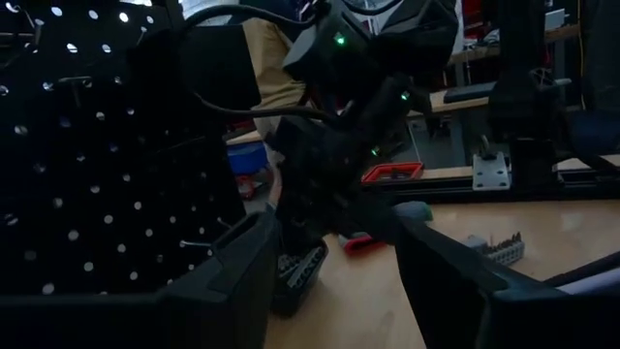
- whether point column 584, row 269 is farther from the viewer than the board near column 199, row 245
- No.
- From the camera's viewpoint, is point column 410, row 236 closer in than point column 559, row 119?
- Yes.
- am i right that point column 211, row 137 is further from camera than point column 484, row 75
- No.
